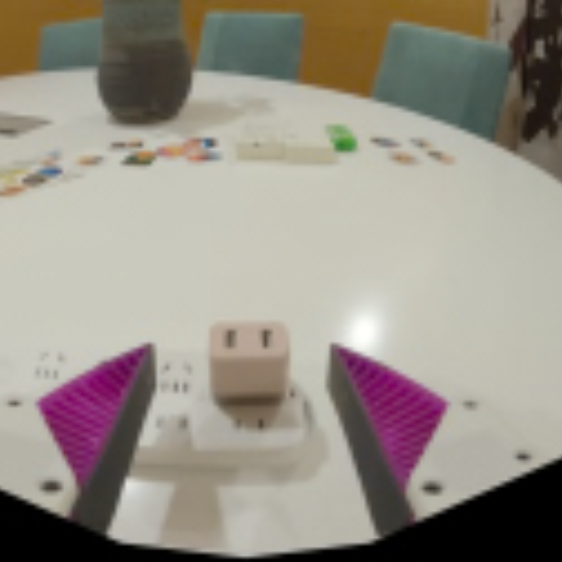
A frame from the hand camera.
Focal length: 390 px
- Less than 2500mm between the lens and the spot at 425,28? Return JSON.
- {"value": true}
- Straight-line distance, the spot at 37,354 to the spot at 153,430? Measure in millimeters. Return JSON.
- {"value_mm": 99}
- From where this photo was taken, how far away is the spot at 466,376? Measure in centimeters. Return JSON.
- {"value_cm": 27.1}
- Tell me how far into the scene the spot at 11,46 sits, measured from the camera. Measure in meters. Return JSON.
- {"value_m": 2.209}
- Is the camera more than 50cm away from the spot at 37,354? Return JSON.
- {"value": false}
